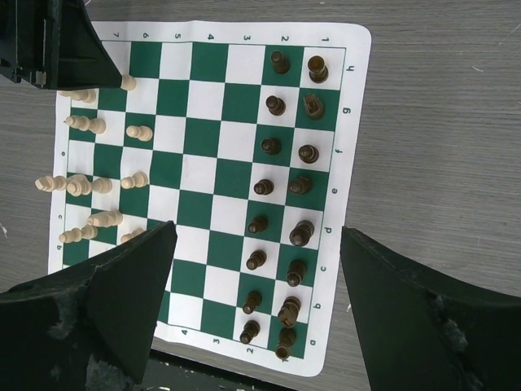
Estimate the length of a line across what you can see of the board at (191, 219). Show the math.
Actual span ≈ 33.3 cm
Edges: (174, 341), (220, 23)
Span in pixels = sqrt((220 - 174)^2 + (341 - 23)^2) = 321 px
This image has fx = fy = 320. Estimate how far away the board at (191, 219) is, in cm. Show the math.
Distance = focal length * actual span / span in pixels = 320 * 33.3 / 321 = 33.2 cm
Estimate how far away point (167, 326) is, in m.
0.35
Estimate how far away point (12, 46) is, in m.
0.21
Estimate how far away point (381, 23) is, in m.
0.27
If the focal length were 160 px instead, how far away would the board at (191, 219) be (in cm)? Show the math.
Distance = focal length * actual span / span in pixels = 160 * 33.3 / 321 = 16.6 cm
